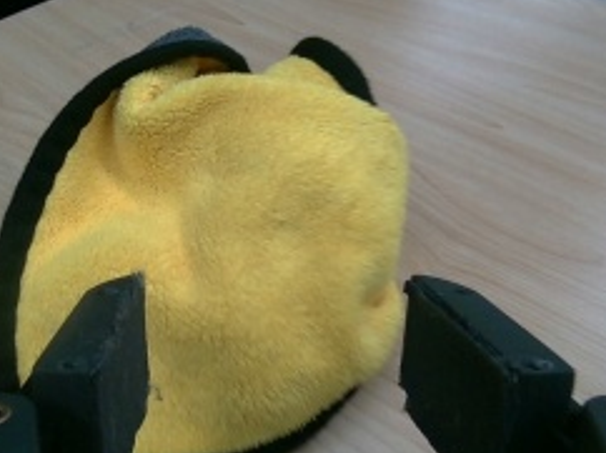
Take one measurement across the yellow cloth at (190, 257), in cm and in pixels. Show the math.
Real span ≈ 11.7 cm
Opposite edges: (31, 252), (394, 265)
Apparent span = √((394 − 31)² + (265 − 252)²) = 363 px
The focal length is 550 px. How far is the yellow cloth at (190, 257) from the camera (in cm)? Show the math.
Distance from the camera = focal length × real span ÷ apparent span = 550 × 11.7 ÷ 363 = 17.7 cm
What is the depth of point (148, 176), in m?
0.180
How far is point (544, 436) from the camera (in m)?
0.070
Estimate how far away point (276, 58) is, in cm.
33.2
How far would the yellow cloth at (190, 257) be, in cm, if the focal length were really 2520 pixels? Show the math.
Distance from the camera = focal length × real span ÷ apparent span = 2520 × 11.7 ÷ 363 = 81.2 cm
